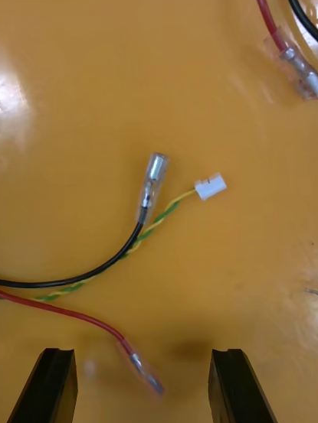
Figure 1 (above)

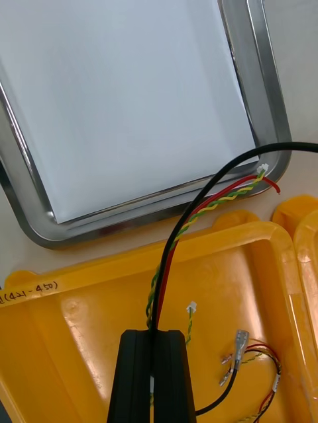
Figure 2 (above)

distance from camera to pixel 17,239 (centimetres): 29
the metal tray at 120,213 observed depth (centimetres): 26
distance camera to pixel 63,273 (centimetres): 22
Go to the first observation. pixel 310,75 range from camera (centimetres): 8
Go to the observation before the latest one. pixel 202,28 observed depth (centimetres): 9
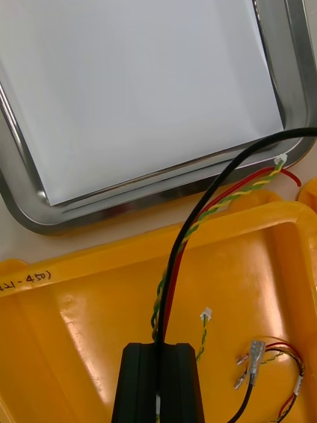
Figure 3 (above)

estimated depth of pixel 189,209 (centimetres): 27
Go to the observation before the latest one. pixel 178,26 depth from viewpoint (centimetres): 22
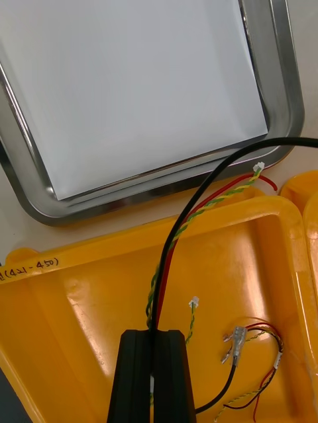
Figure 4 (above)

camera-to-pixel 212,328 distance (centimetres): 30
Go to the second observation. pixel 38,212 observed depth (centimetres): 26
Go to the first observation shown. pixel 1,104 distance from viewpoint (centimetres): 9
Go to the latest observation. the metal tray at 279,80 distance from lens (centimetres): 20
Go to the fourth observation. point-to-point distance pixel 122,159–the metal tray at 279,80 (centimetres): 15
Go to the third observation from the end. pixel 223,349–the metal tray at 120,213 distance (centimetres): 20
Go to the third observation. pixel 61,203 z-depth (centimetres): 27
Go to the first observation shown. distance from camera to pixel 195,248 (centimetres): 10
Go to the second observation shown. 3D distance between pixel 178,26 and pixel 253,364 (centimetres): 36
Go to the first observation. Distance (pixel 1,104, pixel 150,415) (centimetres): 13
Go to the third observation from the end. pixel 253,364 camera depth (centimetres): 30
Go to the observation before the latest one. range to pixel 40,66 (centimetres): 24
